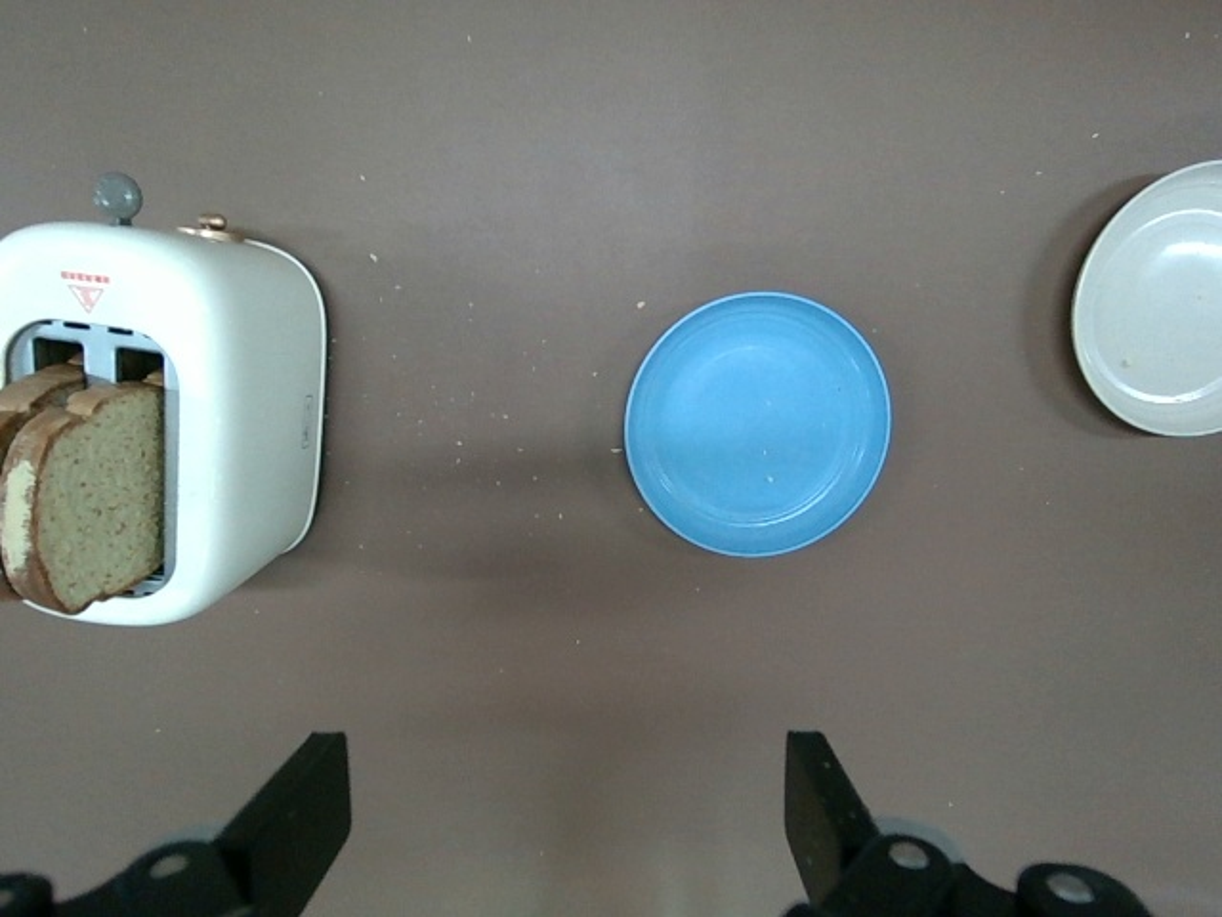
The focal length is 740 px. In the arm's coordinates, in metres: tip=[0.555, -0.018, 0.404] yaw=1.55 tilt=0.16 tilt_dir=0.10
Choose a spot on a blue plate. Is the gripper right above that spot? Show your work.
Blue plate: at (757, 421)
Where the gripper would land: (592, 415)
Gap right in the image ≈ 0.125 m
Gap up in the image ≈ -0.006 m
Image right, in the arm's axes = (cos(yaw), sin(yaw)) = (cos(1.55), sin(1.55)) = (0.021, 1.000)
Image up, in the arm's axes = (-sin(yaw), cos(yaw)) = (-1.000, 0.021)
Move = gap right × image right + gap up × image up = 0.125 × (0.021, 1.000) + (-0.006) × (-1.000, 0.021) = (0.009, 0.125) m
Goal = tip + move = (0.555, -0.018) + (0.009, 0.125) = (0.564, 0.107) m
Distance to move = √(0.009² + 0.125²) = 0.125 m
Lined up (within 0.02 m)? 0.125 ≥ 0.02, so no
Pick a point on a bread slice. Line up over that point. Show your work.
Bread slice: at (83, 478)
Where the gripper would land: (592, 415)
Gap right in the image ≈ -0.244 m
Gap up in the image ≈ 0.012 m, ignoring height (the point only appears below the landing spot because of the viewpoint)
Image right, in the arm's axes = (cos(yaw), sin(yaw)) = (cos(1.55), sin(1.55)) = (0.021, 1.000)
Image up, in the arm's axes = (-sin(yaw), cos(yaw)) = (-1.000, 0.021)
Move = gap right × image right + gap up × image up = -0.244 × (0.021, 1.000) + 0.012 × (-1.000, 0.021) = (-0.017, -0.244) m
Goal = tip + move = (0.555, -0.018) + (-0.017, -0.244) = (0.538, -0.262) m
Distance to move = √((-0.017)² + (-0.244)²) = 0.245 m
Lined up already (within 0.02 m)? 0.245 ≥ 0.02, so no
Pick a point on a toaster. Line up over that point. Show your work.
Toaster: at (201, 304)
Where the gripper would land: (592, 415)
Gap right in the image ≈ -0.201 m
Gap up in the image ≈ 0.092 m
Image right, in the arm's axes = (cos(yaw), sin(yaw)) = (cos(1.55), sin(1.55)) = (0.021, 1.000)
Image up, in the arm's axes = (-sin(yaw), cos(yaw)) = (-1.000, 0.021)
Move = gap right × image right + gap up × image up = -0.201 × (0.021, 1.000) + 0.092 × (-1.000, 0.021) = (-0.096, -0.199) m
Goal = tip + move = (0.555, -0.018) + (-0.096, -0.199) = (0.459, -0.217) m
Distance to move = √((-0.096)² + (-0.199)²) = 0.221 m
Lined up already (within 0.02 m)? 0.221 ≥ 0.02, so no
